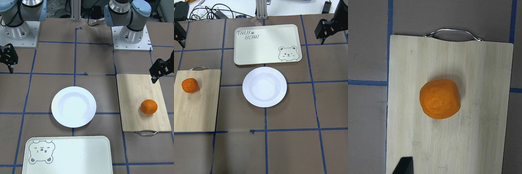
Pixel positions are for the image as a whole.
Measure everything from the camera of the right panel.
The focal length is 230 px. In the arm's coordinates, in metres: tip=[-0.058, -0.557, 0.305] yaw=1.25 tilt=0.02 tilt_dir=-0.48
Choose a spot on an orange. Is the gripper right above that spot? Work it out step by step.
Orange: pixel (440, 99)
Going straight down, the gripper lands at: (470, 91)
Gap right in the image ~ -0.053 m
Gap up in the image ~ -0.004 m
Image right, in the arm's axes = (cos(yaw), sin(yaw)) = (cos(1.25), sin(1.25)) = (0.315, 0.949)
Image up, in the arm's axes = (-sin(yaw), cos(yaw)) = (-0.949, 0.315)
Move = gap right * image right + gap up * image up = -0.053 * (0.315, 0.949) + (-0.004) * (-0.949, 0.315) = (-0.013, -0.052) m
Target = tip + move = (-0.058, -0.557) + (-0.013, -0.052) = (-0.071, -0.609) m
Length of the move = sqrt((-0.013)**2 + (-0.052)**2) = 0.054 m
Lined up (within 0.02 m)? 0.054 >= 0.02, so no
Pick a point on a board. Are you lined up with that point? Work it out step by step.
Board: pixel (477, 140)
Going straight down, the gripper lands at: (470, 91)
Gap right in the image ~ 0.013 m
Gap up in the image ~ -0.103 m
Image right, in the arm's axes = (cos(yaw), sin(yaw)) = (cos(1.25), sin(1.25)) = (0.315, 0.949)
Image up, in the arm's axes = (-sin(yaw), cos(yaw)) = (-0.949, 0.315)
Move = gap right * image right + gap up * image up = 0.013 * (0.315, 0.949) + (-0.103) * (-0.949, 0.315) = (0.102, -0.020) m
Target = tip + move = (-0.058, -0.557) + (0.102, -0.020) = (0.044, -0.577) m
Length of the move = sqrt(0.102**2 + (-0.020)**2) = 0.104 m
Lined up (within 0.02 m)? 0.104 >= 0.02, so no
